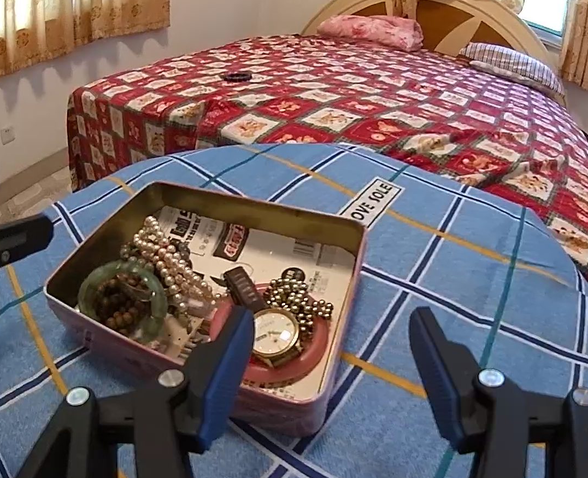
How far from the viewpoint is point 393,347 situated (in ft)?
0.695

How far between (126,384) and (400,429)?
6.81 inches

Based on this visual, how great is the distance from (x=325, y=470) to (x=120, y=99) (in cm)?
89.0

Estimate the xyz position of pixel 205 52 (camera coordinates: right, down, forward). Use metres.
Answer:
(-0.406, -0.801, 1.261)

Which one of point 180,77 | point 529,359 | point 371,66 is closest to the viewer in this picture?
point 529,359

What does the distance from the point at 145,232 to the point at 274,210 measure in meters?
0.104

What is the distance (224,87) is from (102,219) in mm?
548

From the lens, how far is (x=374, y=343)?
0.216m

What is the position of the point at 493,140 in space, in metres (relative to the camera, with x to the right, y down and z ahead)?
(0.369, -0.184, 0.526)

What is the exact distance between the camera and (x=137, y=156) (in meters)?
0.771

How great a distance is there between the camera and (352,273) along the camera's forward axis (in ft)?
0.866

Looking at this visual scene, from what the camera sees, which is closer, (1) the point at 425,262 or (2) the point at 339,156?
(1) the point at 425,262

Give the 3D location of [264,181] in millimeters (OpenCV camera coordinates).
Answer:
(-32, -62, 360)

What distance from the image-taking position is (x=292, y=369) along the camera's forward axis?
0.632ft

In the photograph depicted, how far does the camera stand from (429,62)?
1.387 meters

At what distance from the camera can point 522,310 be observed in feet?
0.720

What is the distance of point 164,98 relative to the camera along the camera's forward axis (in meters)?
0.690

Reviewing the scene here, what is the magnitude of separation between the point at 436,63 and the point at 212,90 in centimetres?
125.5

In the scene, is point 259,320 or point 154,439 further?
point 259,320

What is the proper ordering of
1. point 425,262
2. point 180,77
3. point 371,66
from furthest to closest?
point 371,66, point 180,77, point 425,262

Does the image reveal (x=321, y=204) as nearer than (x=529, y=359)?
No

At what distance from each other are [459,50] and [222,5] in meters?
1.766

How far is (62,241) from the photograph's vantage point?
27.2cm
